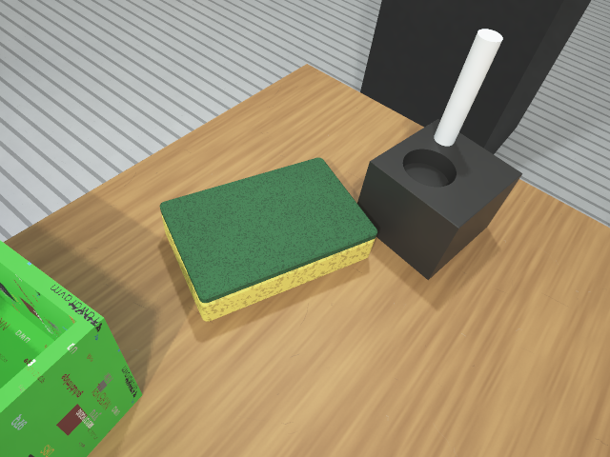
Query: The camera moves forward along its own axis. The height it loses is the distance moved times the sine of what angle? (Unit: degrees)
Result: 51 deg
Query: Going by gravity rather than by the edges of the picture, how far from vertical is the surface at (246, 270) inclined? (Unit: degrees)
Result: 90 deg
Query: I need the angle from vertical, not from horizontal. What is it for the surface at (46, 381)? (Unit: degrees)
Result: 0 deg
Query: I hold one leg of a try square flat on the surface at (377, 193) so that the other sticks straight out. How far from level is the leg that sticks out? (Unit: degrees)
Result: 0 deg
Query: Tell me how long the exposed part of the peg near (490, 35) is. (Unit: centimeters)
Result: 6.9 cm
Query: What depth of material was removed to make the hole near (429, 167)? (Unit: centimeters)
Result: 1.2 cm
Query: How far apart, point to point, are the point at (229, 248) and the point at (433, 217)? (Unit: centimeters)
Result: 11.3 cm
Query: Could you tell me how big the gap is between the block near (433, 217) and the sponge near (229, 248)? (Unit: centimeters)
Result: 0.8 cm
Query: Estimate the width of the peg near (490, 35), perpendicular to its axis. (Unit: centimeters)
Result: 1.3 cm
